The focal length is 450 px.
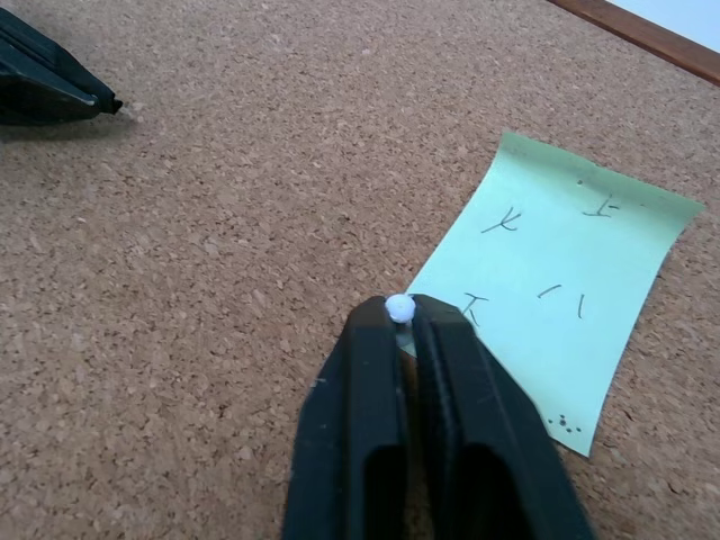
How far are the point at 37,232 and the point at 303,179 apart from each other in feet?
0.239

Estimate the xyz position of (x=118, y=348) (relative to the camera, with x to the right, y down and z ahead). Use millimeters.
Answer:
(-53, 18, 100)

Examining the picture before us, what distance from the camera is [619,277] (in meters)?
0.115

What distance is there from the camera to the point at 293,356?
0.100m

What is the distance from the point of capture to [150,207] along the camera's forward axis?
0.401 ft

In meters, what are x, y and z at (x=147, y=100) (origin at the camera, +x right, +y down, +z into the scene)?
(-0.069, -0.057, 0.148)

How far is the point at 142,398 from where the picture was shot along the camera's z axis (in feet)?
0.307

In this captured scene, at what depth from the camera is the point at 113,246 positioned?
11.5 cm

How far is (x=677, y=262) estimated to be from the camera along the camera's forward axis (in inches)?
4.68

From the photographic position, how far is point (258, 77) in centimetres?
15.7

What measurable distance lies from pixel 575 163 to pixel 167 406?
0.134 m

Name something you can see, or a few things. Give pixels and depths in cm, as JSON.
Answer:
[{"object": "white-headed pushpin", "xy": [398, 306], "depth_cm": 9.3}, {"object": "green note", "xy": [561, 304], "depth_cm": 11.0}]

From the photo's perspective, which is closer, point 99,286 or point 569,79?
point 99,286

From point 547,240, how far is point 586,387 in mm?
41

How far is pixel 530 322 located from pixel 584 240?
0.033 m

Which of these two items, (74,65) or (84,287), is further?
(74,65)

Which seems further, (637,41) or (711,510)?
(637,41)

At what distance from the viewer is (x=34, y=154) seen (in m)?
0.132
